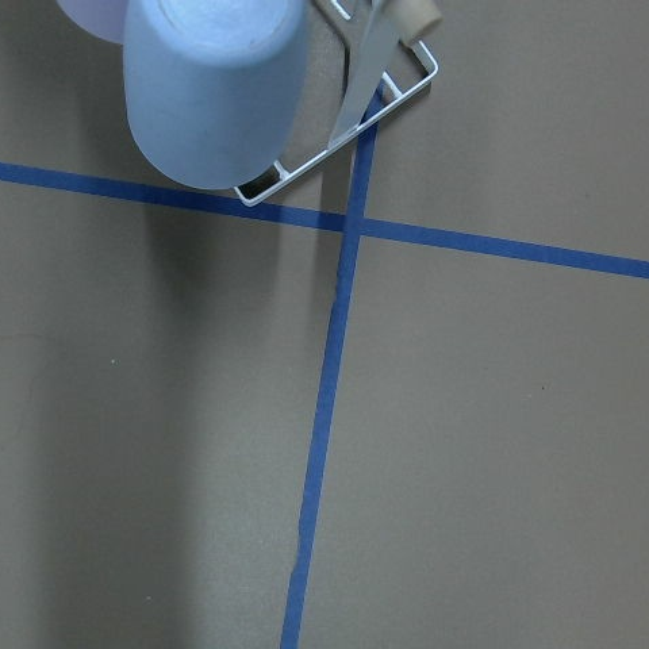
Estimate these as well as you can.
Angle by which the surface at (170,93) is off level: 67°
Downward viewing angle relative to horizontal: 85°
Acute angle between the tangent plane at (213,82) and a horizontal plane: 62°
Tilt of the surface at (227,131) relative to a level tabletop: 79°
